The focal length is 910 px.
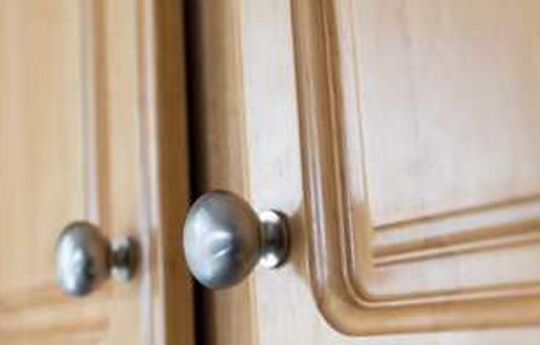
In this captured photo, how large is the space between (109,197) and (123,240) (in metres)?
0.04

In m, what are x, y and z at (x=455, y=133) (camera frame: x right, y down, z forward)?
(0.06, -0.01, 0.30)

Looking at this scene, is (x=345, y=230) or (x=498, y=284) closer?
(x=498, y=284)

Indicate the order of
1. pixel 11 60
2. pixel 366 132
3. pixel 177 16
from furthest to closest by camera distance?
pixel 11 60 > pixel 177 16 > pixel 366 132

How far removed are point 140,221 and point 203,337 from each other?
0.07 meters

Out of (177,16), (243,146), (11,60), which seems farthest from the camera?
(11,60)

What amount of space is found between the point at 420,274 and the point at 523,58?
77 millimetres

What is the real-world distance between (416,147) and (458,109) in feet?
0.07

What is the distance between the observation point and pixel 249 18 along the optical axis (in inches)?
15.4

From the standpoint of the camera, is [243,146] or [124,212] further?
[124,212]

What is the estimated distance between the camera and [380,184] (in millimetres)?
324

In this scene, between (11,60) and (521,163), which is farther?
(11,60)

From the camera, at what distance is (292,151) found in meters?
0.36

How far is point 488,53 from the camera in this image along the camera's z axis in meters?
0.29

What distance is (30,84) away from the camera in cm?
60

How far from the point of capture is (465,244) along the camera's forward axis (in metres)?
0.29

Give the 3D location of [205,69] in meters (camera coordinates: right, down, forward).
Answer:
(-0.03, -0.05, 0.47)

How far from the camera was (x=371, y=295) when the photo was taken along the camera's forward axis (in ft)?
1.07

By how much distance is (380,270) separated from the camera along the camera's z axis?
32 cm

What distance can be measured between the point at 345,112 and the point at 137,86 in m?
0.17

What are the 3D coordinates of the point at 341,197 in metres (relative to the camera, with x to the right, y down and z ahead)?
(0.03, 0.01, 0.34)

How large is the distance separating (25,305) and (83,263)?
170mm

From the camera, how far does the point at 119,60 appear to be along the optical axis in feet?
1.62
